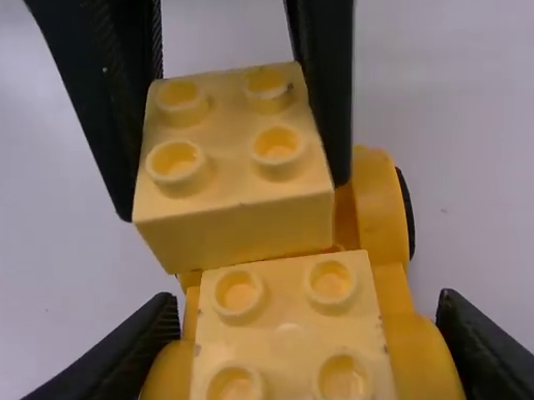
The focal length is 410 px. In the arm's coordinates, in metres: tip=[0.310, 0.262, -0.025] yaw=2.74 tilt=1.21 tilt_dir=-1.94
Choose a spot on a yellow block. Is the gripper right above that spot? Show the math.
Yellow block: pixel (233, 182)
Going straight down, the gripper lands at: (305, 315)
Error right in the picture: about -0.009 m
Error up in the picture: about 0.005 m
Picture right, in the arm's axes = (cos(yaw), sin(yaw)) = (cos(2.74), sin(2.74)) = (-0.920, 0.391)
Picture up, in the arm's axes = (-sin(yaw), cos(yaw)) = (-0.391, -0.920)
Move = error right * picture right + error up * picture up = -0.009 * (-0.920, 0.391) + 0.005 * (-0.391, -0.920) = (0.006, -0.008) m
New position = tip + move = (0.310, 0.262) + (0.006, -0.008) = (0.316, 0.254) m
Distance to move = sqrt(0.006^2 + (-0.008)^2) = 0.010 m
Lined up (within 0.02 m)? 0.010 < 0.02, so yes
